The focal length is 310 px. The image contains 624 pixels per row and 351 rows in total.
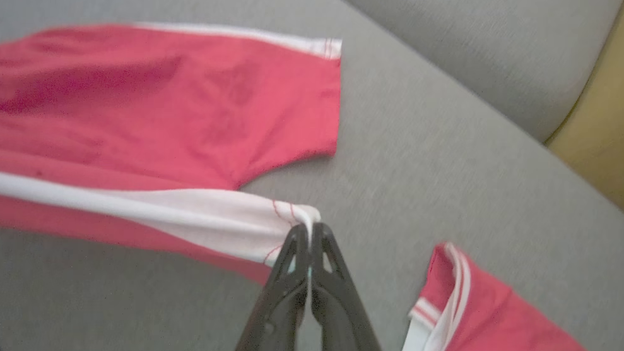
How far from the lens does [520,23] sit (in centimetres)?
51.3

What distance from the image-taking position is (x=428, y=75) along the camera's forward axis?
0.393 meters

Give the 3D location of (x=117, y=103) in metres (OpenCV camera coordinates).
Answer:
(-0.173, -0.064, 0.278)

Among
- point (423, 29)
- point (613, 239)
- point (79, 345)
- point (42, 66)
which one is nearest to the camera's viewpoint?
point (79, 345)

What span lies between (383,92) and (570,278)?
0.269 meters

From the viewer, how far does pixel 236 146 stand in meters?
0.280

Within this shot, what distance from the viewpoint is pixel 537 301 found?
0.272 m

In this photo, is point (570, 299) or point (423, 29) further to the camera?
point (423, 29)

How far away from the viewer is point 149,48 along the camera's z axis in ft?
0.986

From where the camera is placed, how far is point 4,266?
0.233 metres

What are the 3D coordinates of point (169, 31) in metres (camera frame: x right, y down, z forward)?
(-0.141, -0.142, 0.318)

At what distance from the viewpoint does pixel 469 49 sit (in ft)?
1.598

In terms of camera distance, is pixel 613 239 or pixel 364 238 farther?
pixel 613 239

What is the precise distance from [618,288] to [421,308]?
0.234 m

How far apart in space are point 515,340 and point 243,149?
0.283 meters

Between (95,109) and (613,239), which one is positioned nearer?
(95,109)

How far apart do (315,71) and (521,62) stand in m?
0.352

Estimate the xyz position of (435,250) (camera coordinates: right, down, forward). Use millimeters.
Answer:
(110, 67, 274)

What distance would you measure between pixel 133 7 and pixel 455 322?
457 mm

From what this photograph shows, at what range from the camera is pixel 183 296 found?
0.232 m

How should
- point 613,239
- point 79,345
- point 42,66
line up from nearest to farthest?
point 79,345
point 42,66
point 613,239

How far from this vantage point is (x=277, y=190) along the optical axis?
0.911ft

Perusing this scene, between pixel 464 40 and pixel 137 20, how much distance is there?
0.445 metres
